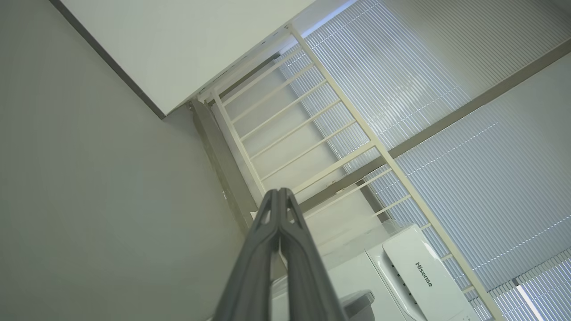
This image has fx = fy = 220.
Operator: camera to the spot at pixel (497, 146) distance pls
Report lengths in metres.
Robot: About 1.114 metres
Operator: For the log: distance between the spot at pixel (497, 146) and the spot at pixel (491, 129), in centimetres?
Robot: About 9.1 centimetres
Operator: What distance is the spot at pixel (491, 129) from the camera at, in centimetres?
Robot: About 113.0 centimetres
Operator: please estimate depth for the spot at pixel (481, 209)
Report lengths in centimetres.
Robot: About 109.4 centimetres
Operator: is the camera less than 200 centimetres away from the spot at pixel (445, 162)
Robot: Yes
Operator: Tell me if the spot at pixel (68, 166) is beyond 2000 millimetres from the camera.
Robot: No
